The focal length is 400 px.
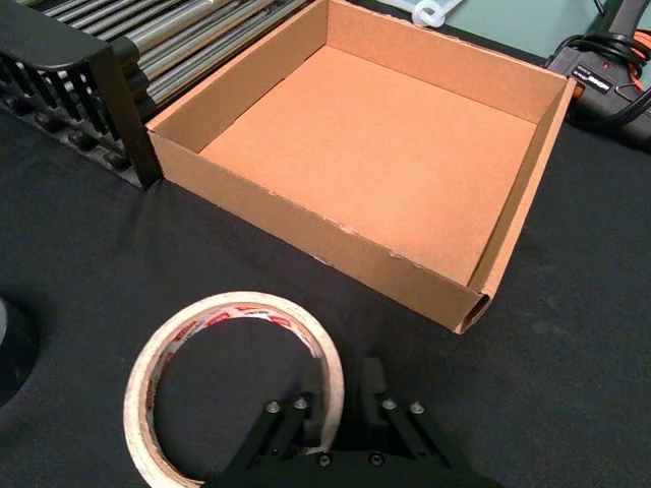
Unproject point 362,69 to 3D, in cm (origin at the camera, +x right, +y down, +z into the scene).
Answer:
(2.9, -14.9, 33.0)

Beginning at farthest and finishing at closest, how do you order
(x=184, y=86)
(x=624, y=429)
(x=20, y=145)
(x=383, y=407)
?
(x=20, y=145) > (x=184, y=86) > (x=624, y=429) > (x=383, y=407)

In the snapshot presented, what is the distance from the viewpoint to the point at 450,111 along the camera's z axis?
0.304 meters

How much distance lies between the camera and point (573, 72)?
11.05 inches

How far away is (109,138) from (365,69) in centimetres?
20.4

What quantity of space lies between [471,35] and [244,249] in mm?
312

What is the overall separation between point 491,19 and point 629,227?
0.752 feet

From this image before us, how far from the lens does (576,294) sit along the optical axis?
0.713ft

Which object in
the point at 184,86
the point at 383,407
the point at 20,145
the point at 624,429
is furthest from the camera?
the point at 20,145

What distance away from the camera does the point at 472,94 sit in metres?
0.311

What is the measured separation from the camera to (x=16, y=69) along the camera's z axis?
0.815 ft

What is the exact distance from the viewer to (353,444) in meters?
0.174

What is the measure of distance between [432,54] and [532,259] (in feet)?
0.585

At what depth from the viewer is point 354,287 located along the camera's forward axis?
213 mm

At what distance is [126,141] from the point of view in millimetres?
212

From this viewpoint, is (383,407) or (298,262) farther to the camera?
(298,262)

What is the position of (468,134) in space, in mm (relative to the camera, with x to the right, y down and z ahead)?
(102, -84, 289)

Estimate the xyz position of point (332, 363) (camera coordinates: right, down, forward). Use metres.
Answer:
(0.002, 0.051, 0.181)

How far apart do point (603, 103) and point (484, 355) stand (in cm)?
21.3

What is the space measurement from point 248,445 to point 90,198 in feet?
0.601

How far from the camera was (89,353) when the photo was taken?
7.31 inches

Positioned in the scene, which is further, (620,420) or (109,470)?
(620,420)
